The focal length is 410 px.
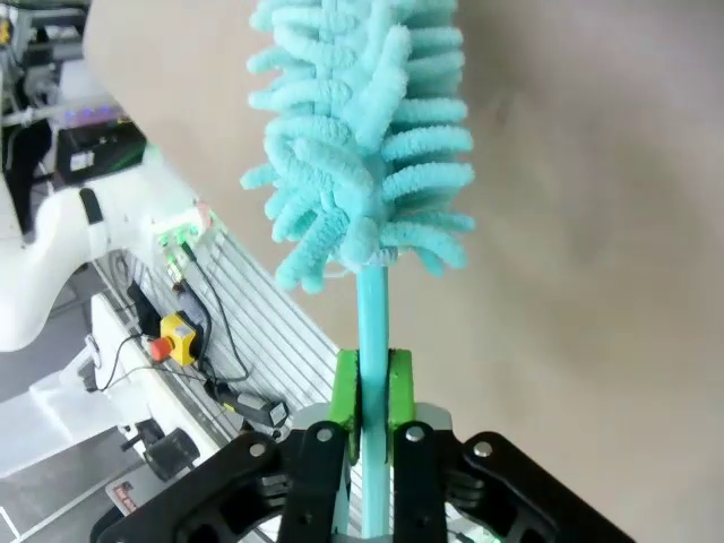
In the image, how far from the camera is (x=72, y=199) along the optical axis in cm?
44.8

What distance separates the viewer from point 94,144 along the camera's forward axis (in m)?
1.546

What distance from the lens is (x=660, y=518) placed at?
240mm

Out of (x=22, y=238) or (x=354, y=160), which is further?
(x=22, y=238)

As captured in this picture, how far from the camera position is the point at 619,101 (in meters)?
0.180

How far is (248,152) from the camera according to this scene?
0.340 meters

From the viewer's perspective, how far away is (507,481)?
83 mm

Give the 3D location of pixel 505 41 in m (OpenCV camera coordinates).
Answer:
(0.084, -0.140, 0.201)

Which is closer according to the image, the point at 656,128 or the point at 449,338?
the point at 656,128

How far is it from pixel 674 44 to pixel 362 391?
0.237 metres

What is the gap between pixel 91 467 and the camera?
202.5 centimetres

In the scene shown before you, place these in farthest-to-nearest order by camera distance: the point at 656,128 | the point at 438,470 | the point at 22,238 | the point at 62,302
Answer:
1. the point at 62,302
2. the point at 22,238
3. the point at 656,128
4. the point at 438,470

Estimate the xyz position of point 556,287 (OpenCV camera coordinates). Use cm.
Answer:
(12.4, 0.5, 24.1)

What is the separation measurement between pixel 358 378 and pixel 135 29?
488mm

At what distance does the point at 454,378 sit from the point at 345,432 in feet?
0.723

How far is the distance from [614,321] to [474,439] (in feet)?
0.606

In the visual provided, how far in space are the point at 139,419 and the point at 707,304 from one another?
98.0 centimetres

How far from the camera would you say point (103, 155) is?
1560 millimetres

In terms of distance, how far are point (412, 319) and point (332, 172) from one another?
0.724ft

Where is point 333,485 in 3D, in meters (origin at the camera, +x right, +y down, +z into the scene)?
(-0.006, 0.047, 0.084)

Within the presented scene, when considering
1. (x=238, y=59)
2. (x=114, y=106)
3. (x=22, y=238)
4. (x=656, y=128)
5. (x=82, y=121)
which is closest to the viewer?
(x=656, y=128)

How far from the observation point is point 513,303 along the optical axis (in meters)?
0.261

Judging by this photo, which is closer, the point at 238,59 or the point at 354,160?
the point at 354,160
